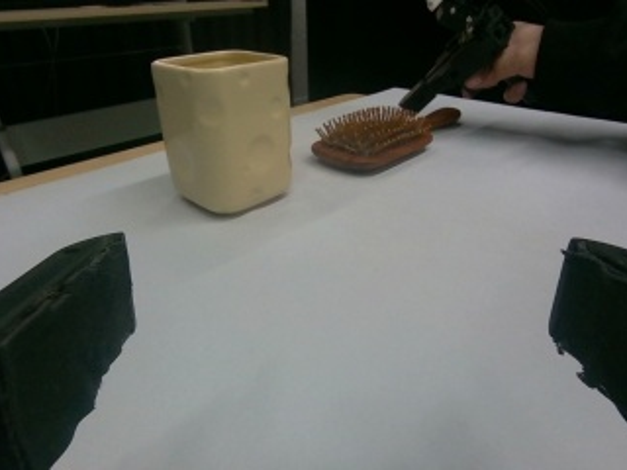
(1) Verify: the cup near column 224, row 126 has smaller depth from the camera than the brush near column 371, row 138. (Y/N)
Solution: Y.
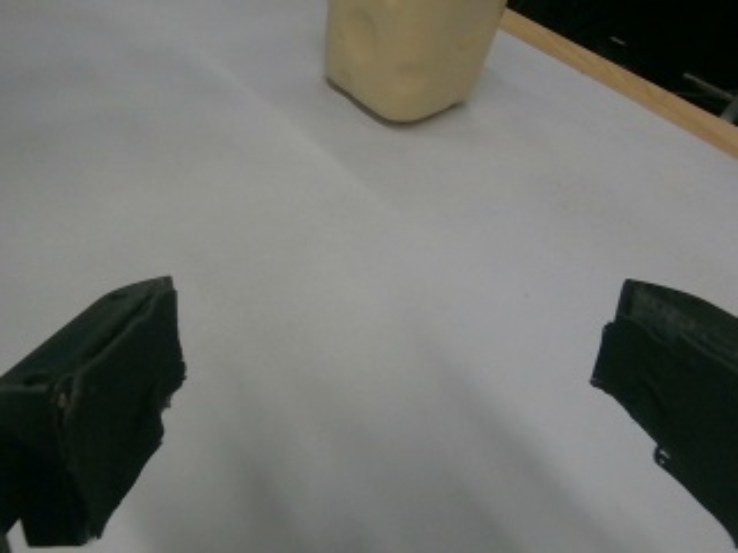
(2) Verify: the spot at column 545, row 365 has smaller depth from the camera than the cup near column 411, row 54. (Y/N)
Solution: Y.
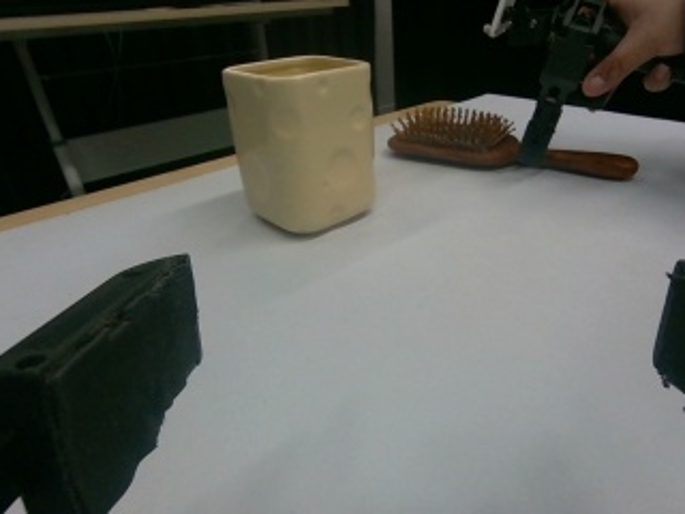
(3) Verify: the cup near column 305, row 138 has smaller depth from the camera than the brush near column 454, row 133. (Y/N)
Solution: Y.
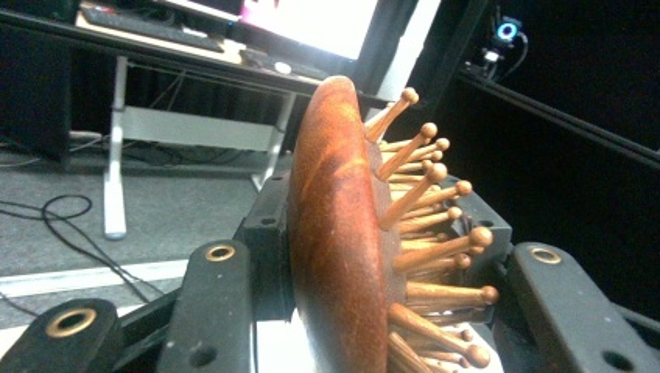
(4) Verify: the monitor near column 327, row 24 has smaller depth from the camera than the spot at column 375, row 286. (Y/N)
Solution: N.
